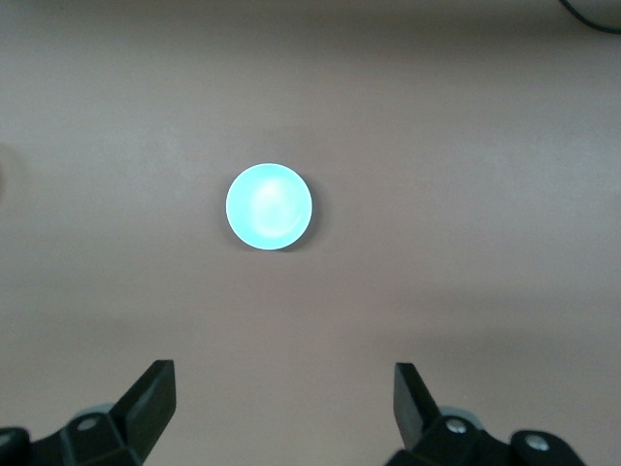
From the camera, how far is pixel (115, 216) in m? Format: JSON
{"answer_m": 0.571}

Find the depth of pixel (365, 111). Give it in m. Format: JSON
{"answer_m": 0.551}

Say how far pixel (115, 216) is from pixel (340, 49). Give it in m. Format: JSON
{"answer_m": 0.419}

